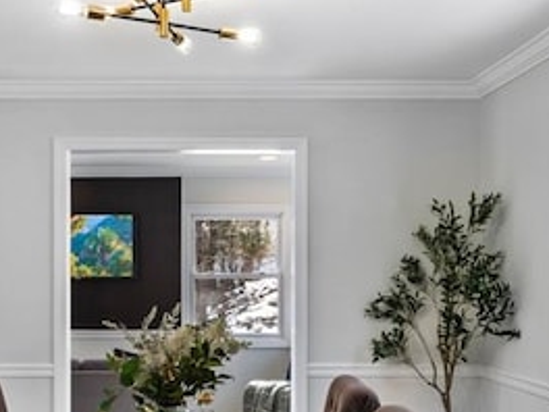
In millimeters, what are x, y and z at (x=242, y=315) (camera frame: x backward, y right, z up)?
(-7733, -309, -1039)

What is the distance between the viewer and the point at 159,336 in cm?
232

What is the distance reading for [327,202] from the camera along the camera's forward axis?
14.8ft

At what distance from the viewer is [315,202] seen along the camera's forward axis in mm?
4489

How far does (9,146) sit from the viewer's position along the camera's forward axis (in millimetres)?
4341

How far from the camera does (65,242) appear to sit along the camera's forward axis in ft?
14.2

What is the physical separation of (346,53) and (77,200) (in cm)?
433

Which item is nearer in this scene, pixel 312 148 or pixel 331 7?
pixel 331 7

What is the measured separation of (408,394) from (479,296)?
70cm

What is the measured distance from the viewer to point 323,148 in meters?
4.52

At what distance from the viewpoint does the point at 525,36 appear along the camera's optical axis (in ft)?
12.5

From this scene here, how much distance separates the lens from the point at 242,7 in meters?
3.29

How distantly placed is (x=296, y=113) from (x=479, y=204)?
1084 millimetres

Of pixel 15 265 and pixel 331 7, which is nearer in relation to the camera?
pixel 331 7

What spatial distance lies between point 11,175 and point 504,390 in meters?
2.78

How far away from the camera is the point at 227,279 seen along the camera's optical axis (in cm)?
774

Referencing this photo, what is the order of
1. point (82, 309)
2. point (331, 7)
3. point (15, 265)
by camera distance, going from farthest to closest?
point (82, 309) > point (15, 265) > point (331, 7)

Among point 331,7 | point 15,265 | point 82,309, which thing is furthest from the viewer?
point 82,309

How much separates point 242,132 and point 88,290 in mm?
3610

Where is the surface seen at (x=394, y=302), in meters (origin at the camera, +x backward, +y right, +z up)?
(-4.39, 0.63, -0.52)

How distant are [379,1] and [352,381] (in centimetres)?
143

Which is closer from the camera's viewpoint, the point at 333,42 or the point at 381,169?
the point at 333,42

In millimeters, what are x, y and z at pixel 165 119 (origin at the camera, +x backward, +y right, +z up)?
(-4453, -593, 460)
